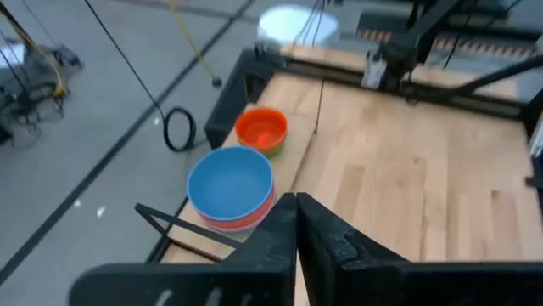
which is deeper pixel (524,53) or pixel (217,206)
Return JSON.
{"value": "pixel (524,53)"}
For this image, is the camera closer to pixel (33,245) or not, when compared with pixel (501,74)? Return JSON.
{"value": false}
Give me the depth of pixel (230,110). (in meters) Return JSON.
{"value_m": 1.21}
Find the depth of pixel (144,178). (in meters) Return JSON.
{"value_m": 1.70}
